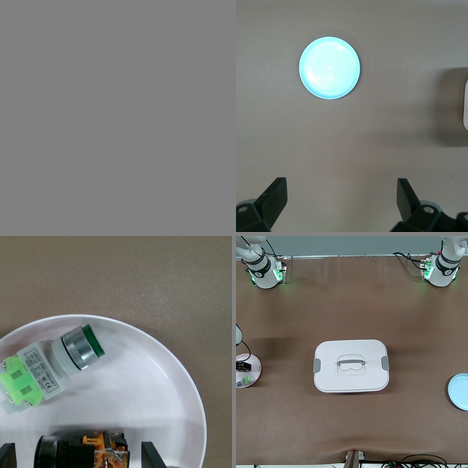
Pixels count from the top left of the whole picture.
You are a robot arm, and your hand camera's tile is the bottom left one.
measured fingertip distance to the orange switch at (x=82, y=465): 0.017 meters
